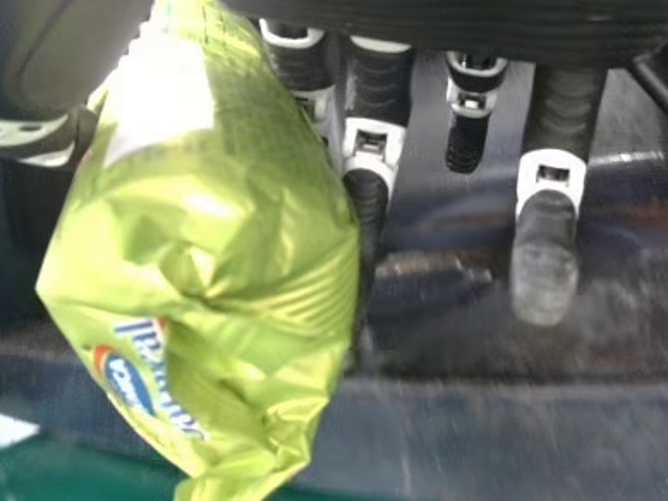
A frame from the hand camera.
**Question:** For this image, determine the depth of pixel x=320, y=489. Give it in cm.
**Answer:** About 18.0 cm.

**Question:** If you measured from the camera, would pixel x=656, y=386 or pixel x=516, y=496 be closer?
**Answer:** Pixel x=656, y=386.

**Question:** Work out how far pixel x=629, y=493 is from the camera's viewpoint. Give it in cm.
**Answer:** About 13.2 cm.

**Question:** How far from pixel x=629, y=493 is pixel x=42, y=350 in cm?
**Answer:** About 22.1 cm.

**Question:** Distance between pixel x=139, y=486 and pixel x=516, y=496 please
Give it in cm.
**Answer:** About 14.3 cm.

**Question:** I'd like the distance from the camera to pixel x=661, y=395. Give it in cm.
**Answer:** About 12.5 cm.

